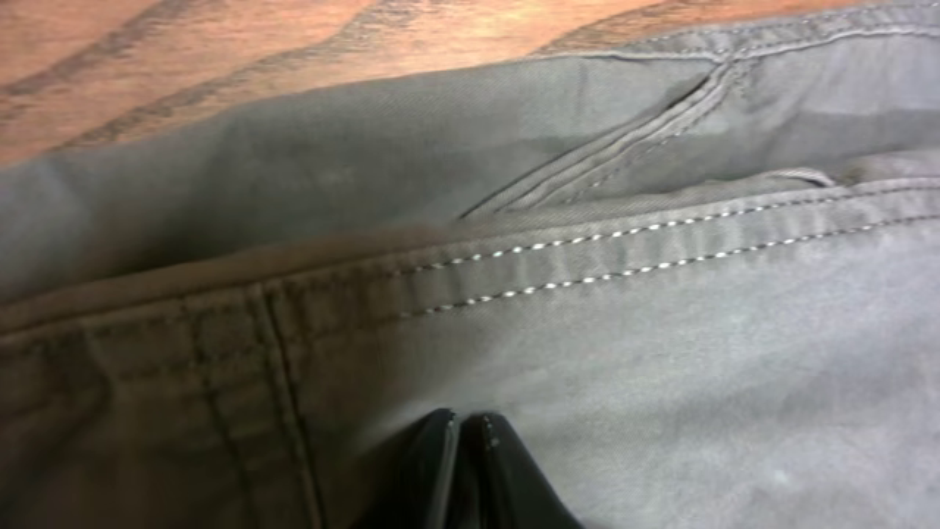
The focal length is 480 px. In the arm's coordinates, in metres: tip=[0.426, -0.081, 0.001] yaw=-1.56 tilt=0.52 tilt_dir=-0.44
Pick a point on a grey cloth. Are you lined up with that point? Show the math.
Grey cloth: at (595, 243)
Where the gripper would land: (455, 418)
Gap right in the picture ≈ 0.033 m
Gap up in the picture ≈ 0.040 m
Picture right, in the arm's axes = (cos(yaw), sin(yaw)) = (cos(-1.56), sin(-1.56)) = (0.011, -1.000)
Picture up, in the arm's axes = (-sin(yaw), cos(yaw)) = (1.000, 0.011)
Move = gap right * picture right + gap up * picture up = 0.033 * (0.011, -1.000) + 0.040 * (1.000, 0.011) = (0.040, -0.033) m
Goal = tip + move = (0.426, -0.081) + (0.040, -0.033) = (0.466, -0.114) m
Distance to move = sqrt(0.040^2 + (-0.033)^2) = 0.052 m
Lined up (within 0.02 m)? 0.052 >= 0.02, so no
